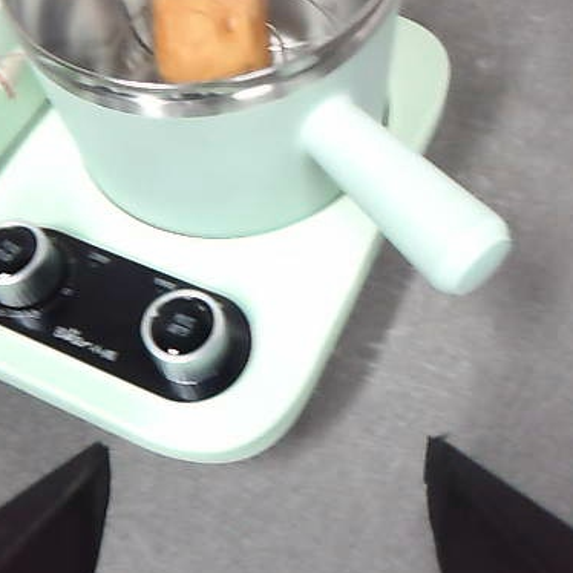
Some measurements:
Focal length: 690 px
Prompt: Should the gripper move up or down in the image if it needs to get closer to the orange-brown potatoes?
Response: Up.

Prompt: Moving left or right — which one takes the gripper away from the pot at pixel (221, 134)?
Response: Right.

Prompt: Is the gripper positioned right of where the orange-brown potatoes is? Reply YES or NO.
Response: YES.

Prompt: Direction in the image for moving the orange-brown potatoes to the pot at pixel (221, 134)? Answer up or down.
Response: Down.

